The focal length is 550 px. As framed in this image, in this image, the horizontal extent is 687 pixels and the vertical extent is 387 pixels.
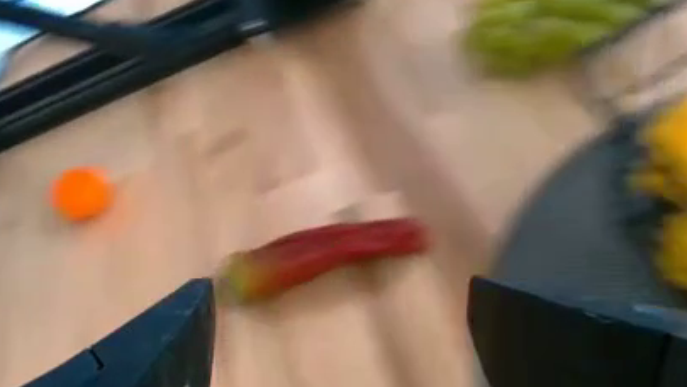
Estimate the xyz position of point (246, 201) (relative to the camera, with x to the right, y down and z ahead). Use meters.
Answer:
(-0.072, 0.006, 0.403)

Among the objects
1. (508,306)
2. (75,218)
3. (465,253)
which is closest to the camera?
(508,306)

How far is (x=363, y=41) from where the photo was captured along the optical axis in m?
0.468

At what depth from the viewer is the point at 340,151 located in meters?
0.408

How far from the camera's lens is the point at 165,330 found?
7.7 cm

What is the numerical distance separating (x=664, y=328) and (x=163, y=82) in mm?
502

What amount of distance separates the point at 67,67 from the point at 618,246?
500 mm

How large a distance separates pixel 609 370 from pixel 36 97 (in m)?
0.579

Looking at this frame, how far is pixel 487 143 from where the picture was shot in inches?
14.97

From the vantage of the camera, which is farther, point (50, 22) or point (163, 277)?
point (50, 22)

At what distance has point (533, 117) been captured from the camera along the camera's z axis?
0.383m

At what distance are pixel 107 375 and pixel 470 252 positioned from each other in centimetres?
29.4

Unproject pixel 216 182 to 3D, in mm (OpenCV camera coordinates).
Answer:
(-99, -9, 422)

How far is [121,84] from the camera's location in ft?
1.663

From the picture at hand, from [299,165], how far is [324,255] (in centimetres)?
9.5

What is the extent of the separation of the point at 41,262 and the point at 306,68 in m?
0.270

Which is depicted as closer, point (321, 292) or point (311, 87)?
point (321, 292)

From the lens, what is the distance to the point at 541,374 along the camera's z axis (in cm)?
8.2

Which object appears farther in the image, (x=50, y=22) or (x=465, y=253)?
(x=50, y=22)

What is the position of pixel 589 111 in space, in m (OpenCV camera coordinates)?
(0.160, -0.054, 0.375)

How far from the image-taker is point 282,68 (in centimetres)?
47.6

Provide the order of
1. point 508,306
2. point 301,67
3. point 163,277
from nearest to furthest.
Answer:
1. point 508,306
2. point 163,277
3. point 301,67

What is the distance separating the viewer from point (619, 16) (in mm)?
377
